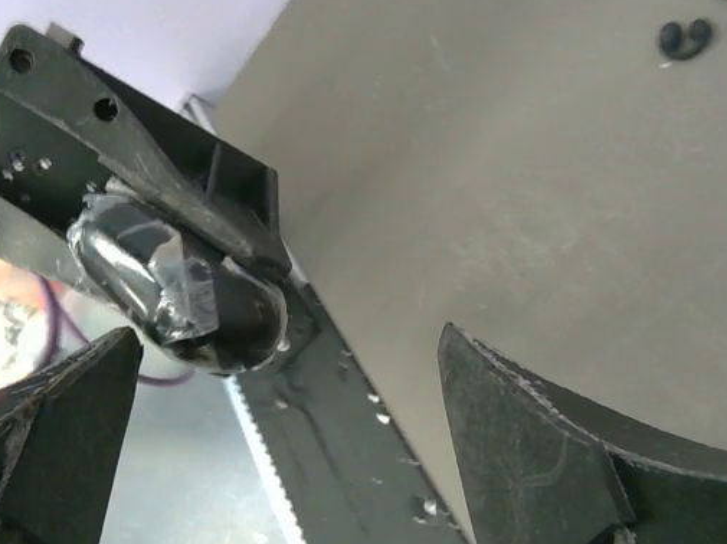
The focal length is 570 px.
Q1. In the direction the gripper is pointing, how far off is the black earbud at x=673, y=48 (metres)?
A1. 0.233 m in the pointing direction.

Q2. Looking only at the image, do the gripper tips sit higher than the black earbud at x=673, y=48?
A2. No.

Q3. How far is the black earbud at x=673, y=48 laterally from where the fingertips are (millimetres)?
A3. 227 mm to the right, approximately.

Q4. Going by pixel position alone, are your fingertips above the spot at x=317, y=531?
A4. Yes.

